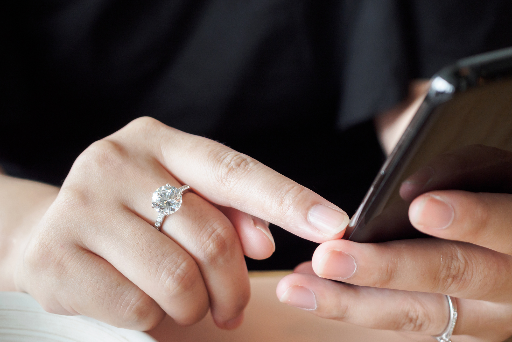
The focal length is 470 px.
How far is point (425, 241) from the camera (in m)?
0.16
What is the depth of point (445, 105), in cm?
10.9
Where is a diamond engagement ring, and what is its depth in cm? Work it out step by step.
Pixel: (167, 201)
Edge pixels: (154, 227), (184, 185)
Apparent size = sqrt((184 - 154)^2 + (227 - 185)^2) = 52 px
Real size: about 1.8 cm
Depth = focal length * real size / apparent size = 470 * 1.8 / 52 = 16.3 cm
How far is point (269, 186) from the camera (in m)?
0.15
